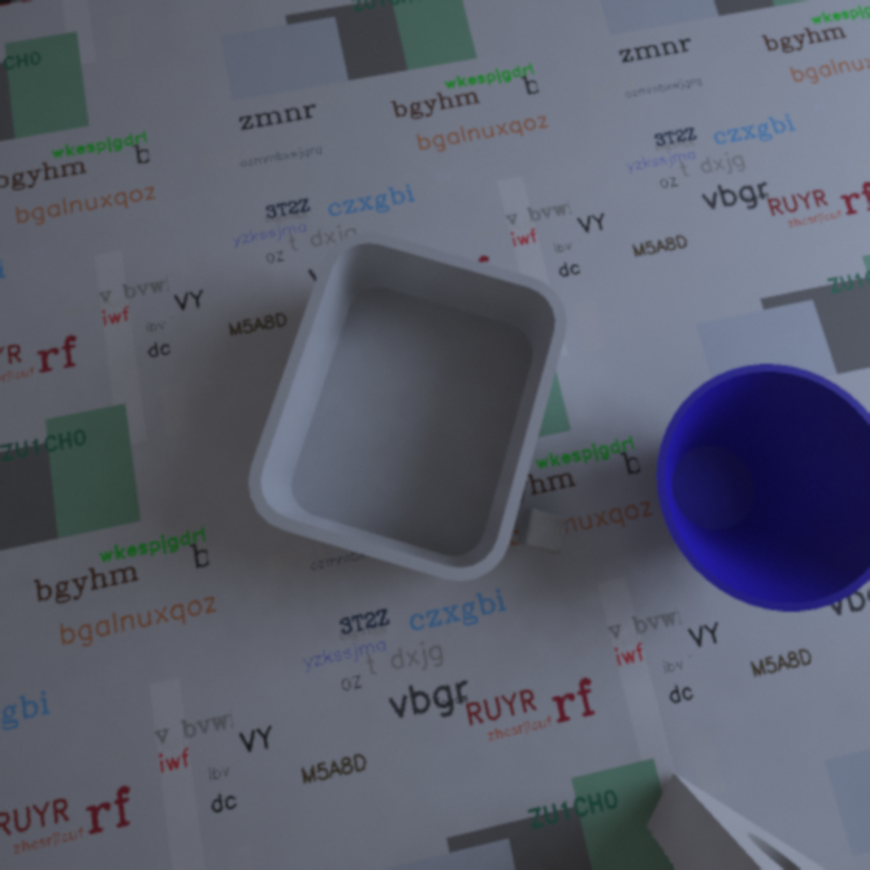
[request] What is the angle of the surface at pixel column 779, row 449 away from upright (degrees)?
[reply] About 29°.
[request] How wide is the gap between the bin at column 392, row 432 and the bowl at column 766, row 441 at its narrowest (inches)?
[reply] About 2.4 in.
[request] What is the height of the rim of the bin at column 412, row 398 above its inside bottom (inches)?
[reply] About 2.2 in.
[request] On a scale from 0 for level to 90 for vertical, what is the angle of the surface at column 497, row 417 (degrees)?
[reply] About 0°.
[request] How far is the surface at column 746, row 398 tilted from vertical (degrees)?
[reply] About 29°.
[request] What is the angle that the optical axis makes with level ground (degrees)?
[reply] About 82°.
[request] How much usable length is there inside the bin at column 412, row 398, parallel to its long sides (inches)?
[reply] About 6.1 in.
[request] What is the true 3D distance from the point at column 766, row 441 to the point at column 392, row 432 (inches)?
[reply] About 9.0 in.
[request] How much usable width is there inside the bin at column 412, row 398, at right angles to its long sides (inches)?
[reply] About 4.9 in.
